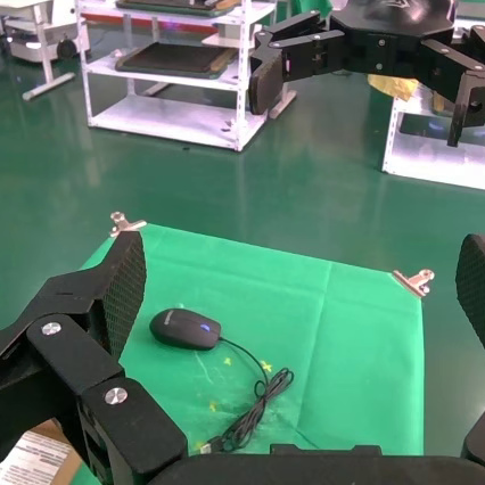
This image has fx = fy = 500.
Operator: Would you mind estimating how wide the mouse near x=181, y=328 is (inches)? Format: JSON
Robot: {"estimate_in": 2.0}
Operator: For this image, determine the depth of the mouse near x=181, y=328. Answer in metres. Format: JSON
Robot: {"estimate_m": 0.688}
